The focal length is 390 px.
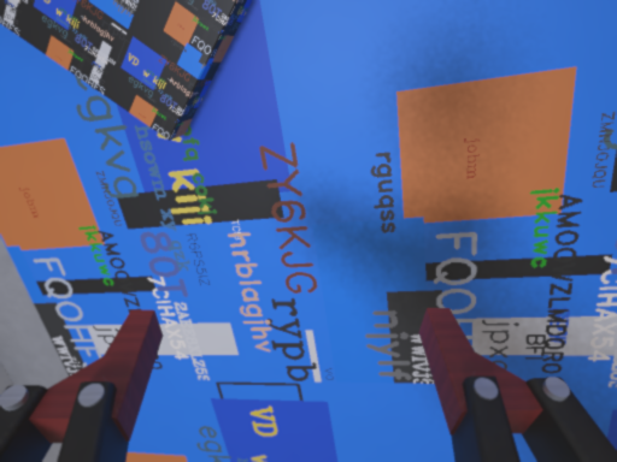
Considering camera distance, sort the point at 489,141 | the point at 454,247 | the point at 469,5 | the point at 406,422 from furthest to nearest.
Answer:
the point at 406,422 → the point at 454,247 → the point at 489,141 → the point at 469,5

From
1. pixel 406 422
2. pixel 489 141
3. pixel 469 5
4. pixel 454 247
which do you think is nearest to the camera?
pixel 469 5

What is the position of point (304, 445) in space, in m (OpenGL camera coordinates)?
(-0.004, -0.205, -0.373)

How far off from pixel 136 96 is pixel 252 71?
0.073 m

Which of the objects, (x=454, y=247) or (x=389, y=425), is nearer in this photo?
(x=454, y=247)

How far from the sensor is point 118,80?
237mm

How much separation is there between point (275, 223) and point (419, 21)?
0.155 metres

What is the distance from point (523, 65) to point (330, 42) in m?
0.109

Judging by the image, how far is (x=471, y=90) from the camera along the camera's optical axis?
0.744ft

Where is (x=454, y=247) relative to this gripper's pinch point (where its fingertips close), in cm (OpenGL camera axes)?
(10.4, 1.3, -16.5)

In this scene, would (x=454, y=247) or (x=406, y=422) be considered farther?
(x=406, y=422)

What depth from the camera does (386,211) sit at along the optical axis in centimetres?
26.5

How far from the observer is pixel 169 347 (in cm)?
35.1

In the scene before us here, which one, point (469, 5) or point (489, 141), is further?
point (489, 141)

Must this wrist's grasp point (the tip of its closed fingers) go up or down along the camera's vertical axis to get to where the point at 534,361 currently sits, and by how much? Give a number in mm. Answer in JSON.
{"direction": "down", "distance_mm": 74}

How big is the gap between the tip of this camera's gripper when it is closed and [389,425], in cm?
29.2

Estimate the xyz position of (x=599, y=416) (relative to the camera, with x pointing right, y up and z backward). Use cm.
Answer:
(22.5, -14.4, -30.2)

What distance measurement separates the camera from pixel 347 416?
0.348 m

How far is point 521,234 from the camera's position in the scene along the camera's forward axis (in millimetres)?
256

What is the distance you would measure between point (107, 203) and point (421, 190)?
23.3cm

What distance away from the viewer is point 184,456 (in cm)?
41.1

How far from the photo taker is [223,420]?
1.240 ft

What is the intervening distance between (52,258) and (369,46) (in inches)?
11.97

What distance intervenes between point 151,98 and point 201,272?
136mm

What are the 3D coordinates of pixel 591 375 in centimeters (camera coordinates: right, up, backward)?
(20.9, -10.7, -28.9)

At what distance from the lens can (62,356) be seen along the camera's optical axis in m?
0.381
